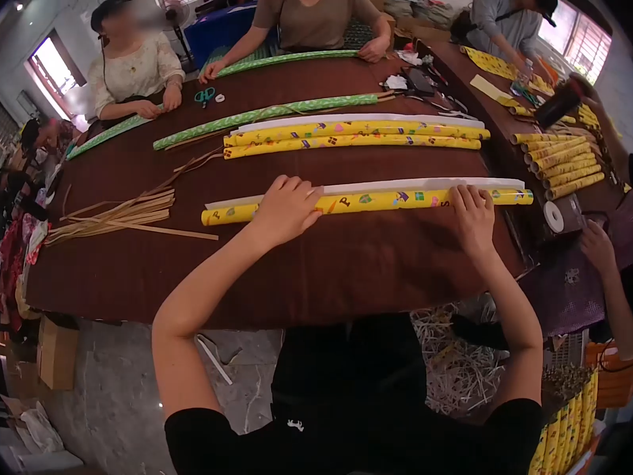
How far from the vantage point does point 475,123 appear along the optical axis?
0.527m

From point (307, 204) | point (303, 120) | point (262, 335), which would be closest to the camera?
point (307, 204)

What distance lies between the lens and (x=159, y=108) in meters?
0.670

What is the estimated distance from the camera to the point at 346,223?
0.488 m

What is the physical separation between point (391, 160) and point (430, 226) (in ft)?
0.595

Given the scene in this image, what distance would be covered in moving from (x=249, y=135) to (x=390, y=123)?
1.138ft

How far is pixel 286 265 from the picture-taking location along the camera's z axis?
46.4cm

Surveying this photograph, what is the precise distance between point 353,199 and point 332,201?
0.039 m

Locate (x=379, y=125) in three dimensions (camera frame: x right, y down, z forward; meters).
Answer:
(0.155, -0.272, 0.534)

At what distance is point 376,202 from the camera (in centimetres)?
41.0

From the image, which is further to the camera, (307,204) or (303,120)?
(303,120)

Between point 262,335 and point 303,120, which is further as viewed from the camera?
point 262,335

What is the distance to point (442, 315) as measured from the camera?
1.064m

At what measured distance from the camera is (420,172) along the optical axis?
0.504 meters

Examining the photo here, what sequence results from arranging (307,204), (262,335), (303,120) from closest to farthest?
(307,204) < (303,120) < (262,335)

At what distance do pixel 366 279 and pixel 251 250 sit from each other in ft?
0.738

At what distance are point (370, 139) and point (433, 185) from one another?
219 mm

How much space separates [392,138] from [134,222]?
702 millimetres

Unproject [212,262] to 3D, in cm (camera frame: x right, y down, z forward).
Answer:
(-14.7, 3.5, 32.1)

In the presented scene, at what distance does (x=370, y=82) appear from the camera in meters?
0.683

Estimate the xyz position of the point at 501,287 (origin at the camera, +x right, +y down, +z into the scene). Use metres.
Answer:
(0.310, 0.081, 0.312)

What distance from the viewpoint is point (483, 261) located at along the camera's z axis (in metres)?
0.336
